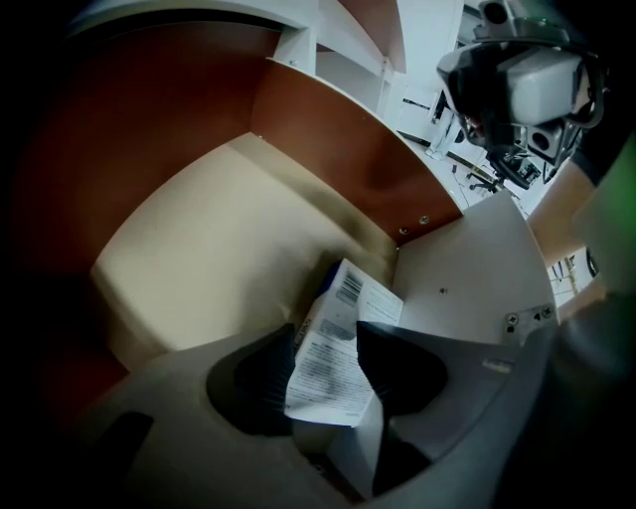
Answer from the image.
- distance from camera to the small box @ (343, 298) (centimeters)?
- 11.7cm
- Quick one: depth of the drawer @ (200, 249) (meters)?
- 0.105m
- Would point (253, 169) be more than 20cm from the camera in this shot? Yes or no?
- No
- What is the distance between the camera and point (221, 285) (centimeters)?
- 10.6cm
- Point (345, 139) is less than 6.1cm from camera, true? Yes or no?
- No
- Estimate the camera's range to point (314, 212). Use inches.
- 6.5in
